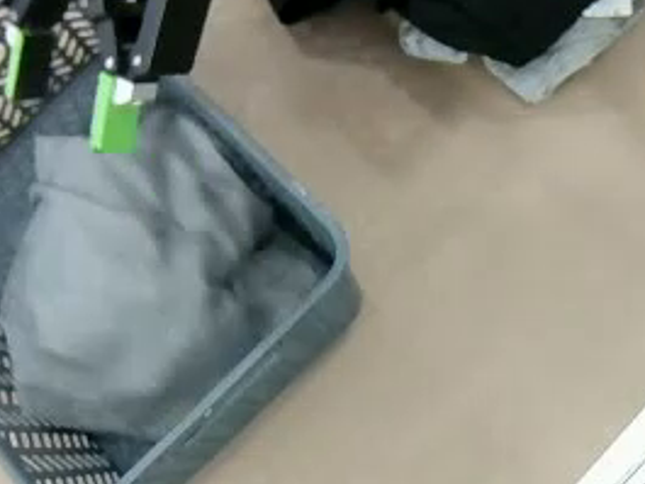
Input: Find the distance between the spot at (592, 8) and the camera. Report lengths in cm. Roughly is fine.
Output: 54 cm.
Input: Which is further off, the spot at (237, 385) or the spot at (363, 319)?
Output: The spot at (363, 319).
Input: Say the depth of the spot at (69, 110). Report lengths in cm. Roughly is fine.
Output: 64 cm.
